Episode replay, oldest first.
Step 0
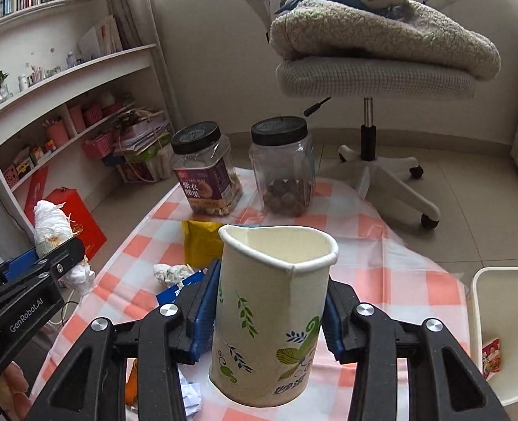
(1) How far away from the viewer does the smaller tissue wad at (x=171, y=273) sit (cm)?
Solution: The smaller tissue wad at (x=171, y=273) sits about 33.4 centimetres away.
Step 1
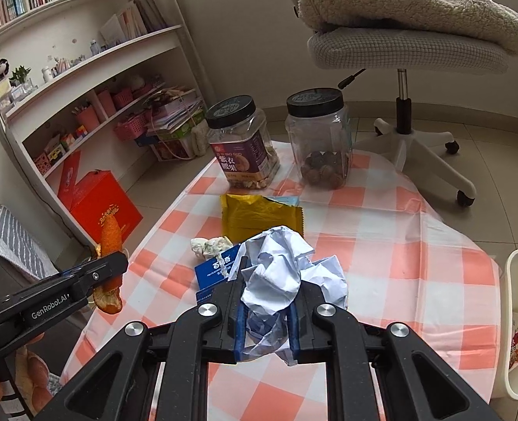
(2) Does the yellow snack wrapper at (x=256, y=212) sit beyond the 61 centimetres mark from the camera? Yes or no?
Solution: No
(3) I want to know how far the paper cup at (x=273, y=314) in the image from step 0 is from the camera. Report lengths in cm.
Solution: I'd say 7.6 centimetres.
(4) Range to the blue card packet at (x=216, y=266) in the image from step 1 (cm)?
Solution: I'd say 33.7 centimetres.
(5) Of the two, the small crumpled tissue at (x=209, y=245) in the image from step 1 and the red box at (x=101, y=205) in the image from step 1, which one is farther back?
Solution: Looks like the red box.
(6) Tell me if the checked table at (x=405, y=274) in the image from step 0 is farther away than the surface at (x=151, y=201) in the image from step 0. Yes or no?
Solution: No
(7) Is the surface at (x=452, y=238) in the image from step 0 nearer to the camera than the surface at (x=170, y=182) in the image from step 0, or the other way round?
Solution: Pretty sure it's the surface at (x=452, y=238) in the image from step 0.
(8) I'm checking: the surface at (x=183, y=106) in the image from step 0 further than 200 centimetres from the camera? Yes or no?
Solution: No
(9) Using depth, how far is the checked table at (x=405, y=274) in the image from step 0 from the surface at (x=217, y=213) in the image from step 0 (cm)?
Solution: It comes to 35.5 centimetres.
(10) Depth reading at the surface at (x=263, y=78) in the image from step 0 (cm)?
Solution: The camera is 109.5 centimetres from the surface at (x=263, y=78) in the image from step 0.
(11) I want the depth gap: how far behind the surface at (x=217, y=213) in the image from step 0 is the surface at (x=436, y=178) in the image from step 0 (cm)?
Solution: The gap is 34.8 centimetres.
